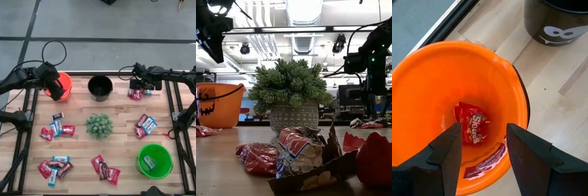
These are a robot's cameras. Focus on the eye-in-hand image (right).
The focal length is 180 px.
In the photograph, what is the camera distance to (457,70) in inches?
9.64

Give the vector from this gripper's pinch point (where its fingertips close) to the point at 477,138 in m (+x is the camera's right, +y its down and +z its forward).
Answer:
(-0.018, 0.047, 0.182)

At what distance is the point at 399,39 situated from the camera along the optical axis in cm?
128.3

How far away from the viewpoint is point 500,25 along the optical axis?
1.134ft

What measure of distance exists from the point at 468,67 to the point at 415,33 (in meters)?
1.262

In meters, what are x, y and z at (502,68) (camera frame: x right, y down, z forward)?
(0.013, -0.030, 0.187)

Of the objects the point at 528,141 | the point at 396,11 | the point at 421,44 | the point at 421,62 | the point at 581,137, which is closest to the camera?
the point at 528,141

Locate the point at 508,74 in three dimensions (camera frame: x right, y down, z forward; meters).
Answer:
(0.019, -0.024, 0.185)

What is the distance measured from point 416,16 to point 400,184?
60.51 inches

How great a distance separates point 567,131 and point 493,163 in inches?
6.66

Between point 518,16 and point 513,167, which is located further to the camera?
point 518,16

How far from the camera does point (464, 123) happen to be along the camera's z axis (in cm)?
28.6

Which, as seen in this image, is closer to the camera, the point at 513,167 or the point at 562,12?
the point at 513,167

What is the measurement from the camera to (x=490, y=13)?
351mm

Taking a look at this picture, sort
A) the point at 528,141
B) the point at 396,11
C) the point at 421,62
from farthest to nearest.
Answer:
1. the point at 396,11
2. the point at 421,62
3. the point at 528,141

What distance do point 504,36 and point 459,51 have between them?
16.3 cm

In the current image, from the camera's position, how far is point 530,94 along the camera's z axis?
320mm

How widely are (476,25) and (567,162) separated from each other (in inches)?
13.08

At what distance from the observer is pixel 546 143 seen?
8.0 centimetres

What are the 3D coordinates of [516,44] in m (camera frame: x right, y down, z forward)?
(0.048, -0.099, 0.337)

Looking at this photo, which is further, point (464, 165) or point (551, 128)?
point (551, 128)

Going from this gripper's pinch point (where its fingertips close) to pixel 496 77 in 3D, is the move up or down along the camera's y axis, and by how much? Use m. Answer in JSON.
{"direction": "up", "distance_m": 0.045}

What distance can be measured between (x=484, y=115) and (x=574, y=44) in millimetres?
203

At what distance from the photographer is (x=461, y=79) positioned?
26.6 cm

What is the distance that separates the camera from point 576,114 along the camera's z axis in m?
0.311

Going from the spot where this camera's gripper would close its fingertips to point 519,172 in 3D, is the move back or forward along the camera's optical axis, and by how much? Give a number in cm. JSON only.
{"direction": "back", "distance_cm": 2.1}

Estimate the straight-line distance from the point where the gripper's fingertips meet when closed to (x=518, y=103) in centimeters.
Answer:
8.3
